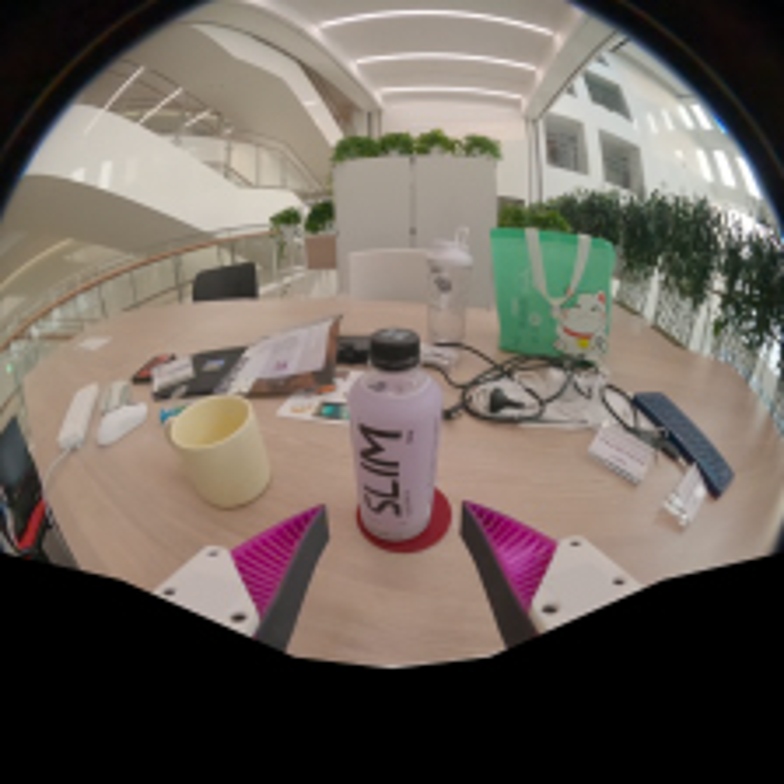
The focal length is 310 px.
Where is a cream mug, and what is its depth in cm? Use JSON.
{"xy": [218, 446], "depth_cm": 23.3}
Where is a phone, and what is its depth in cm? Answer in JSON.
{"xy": [337, 411], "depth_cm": 42.3}
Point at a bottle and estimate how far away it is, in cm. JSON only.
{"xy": [397, 407], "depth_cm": 17.8}
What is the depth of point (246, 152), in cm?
363.5
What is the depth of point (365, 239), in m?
2.747
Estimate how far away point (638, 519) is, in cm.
22.7
